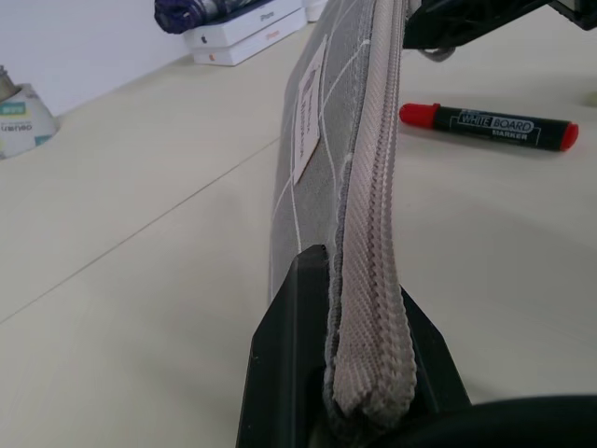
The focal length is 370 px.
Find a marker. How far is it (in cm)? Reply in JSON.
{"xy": [556, 135], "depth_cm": 22.5}
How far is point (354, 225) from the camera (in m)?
0.067
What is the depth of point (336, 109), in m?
0.108
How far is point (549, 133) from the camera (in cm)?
22.7
